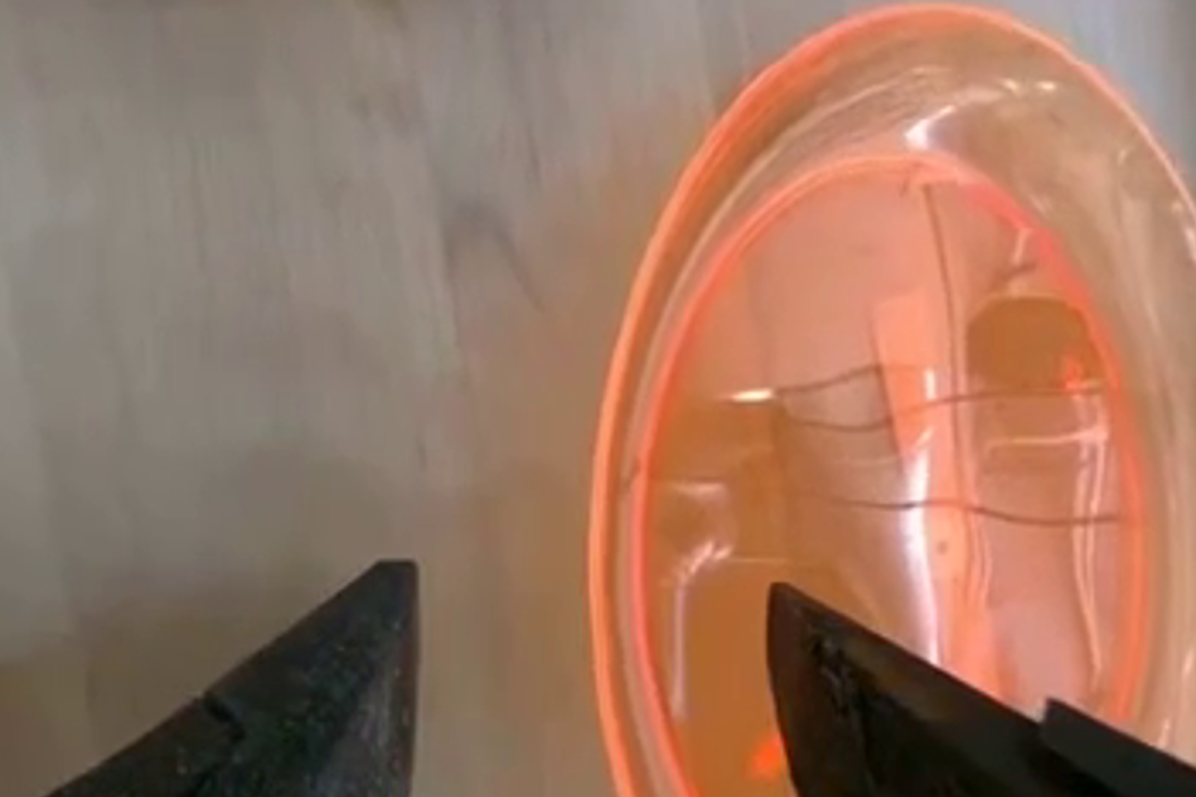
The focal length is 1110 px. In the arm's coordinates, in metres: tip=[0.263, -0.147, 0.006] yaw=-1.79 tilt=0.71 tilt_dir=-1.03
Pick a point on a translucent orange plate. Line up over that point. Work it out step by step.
Translucent orange plate: pixel (931, 400)
Going straight down, the gripper lands at: (482, 587)
Offset right in the picture ≈ 0.078 m
Offset up in the picture ≈ 0.026 m
Picture right, in the arm's axes = (cos(yaw), sin(yaw)) = (cos(-1.79), sin(-1.79)) = (-0.217, -0.976)
Picture up, in the arm's axes = (-sin(yaw), cos(yaw)) = (0.976, -0.217)
Move = offset right × picture right + offset up × picture up = 0.078 × (-0.217, -0.976) + 0.026 × (0.976, -0.217) = (0.008, -0.082) m
Target = tip + move = (0.263, -0.147) + (0.008, -0.082) = (0.271, -0.229) m
Distance to move = √(0.008² + (-0.082)²) = 0.082 m
Lined up before moving (within 0.02 m)? 0.082 ≥ 0.02, so no
